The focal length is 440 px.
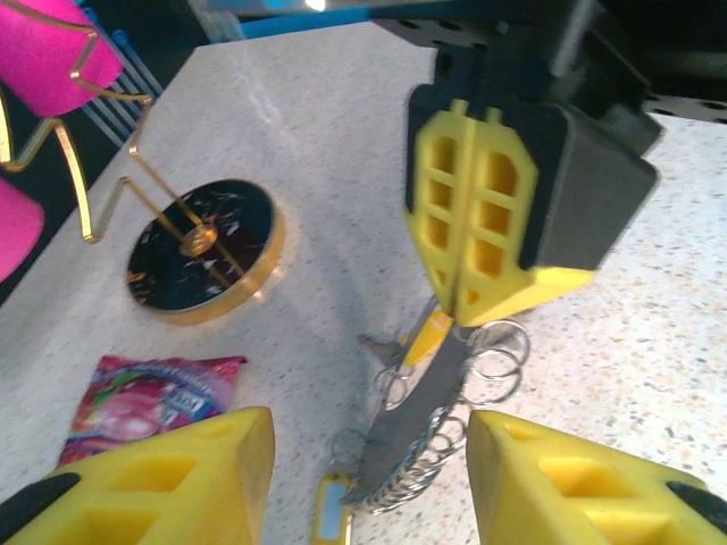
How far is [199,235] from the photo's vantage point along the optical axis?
40.8 cm

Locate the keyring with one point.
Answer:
(415, 471)

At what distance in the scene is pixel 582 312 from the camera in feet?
0.95

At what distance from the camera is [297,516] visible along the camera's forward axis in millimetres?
270

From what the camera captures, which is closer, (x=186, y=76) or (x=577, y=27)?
(x=577, y=27)

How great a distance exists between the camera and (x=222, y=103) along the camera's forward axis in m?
0.57

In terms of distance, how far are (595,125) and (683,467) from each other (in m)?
0.22

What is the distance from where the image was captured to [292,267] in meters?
0.38

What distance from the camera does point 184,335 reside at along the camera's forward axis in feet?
1.23

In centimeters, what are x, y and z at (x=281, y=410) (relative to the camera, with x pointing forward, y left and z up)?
(31.2, 5.8, -9.8)

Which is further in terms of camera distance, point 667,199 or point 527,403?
point 667,199

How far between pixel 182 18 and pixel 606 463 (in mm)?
787

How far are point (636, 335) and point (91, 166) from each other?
613 millimetres

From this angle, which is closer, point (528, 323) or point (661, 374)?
point (661, 374)

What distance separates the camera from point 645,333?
0.887ft

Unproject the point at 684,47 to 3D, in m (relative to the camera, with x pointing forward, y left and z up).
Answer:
(0.093, -0.068, 0.048)

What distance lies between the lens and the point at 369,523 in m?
0.26

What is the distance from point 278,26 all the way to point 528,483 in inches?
29.80
